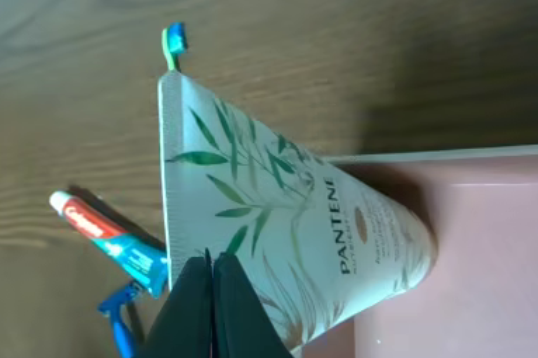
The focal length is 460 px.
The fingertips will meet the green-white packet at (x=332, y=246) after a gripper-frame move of 3.7 centimetres to the right, 2.0 centimetres down and 3.9 centimetres forward.
